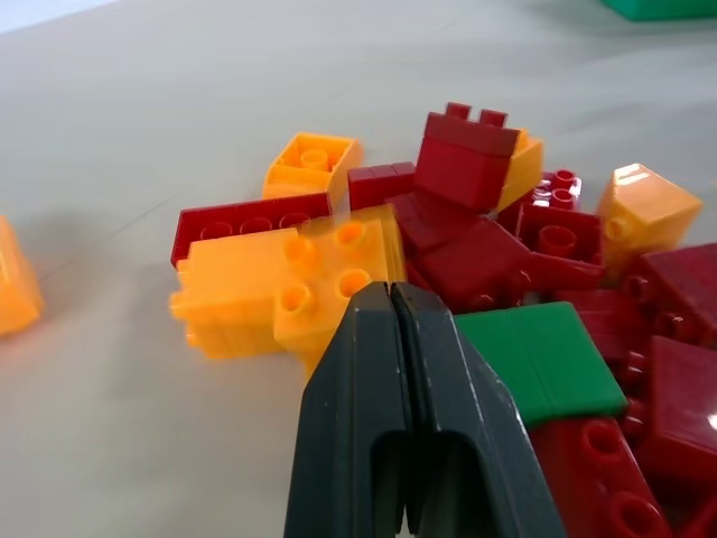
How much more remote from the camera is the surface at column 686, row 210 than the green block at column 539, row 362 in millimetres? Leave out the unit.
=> 38
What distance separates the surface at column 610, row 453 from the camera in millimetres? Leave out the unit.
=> 96
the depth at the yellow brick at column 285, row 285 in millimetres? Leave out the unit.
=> 127
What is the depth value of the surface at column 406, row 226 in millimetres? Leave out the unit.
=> 153
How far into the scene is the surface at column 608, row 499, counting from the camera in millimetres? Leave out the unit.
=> 90
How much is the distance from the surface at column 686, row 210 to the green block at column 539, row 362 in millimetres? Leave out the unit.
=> 88
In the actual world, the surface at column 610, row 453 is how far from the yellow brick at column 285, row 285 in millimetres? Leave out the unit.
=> 90
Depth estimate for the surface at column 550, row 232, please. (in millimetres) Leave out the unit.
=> 152
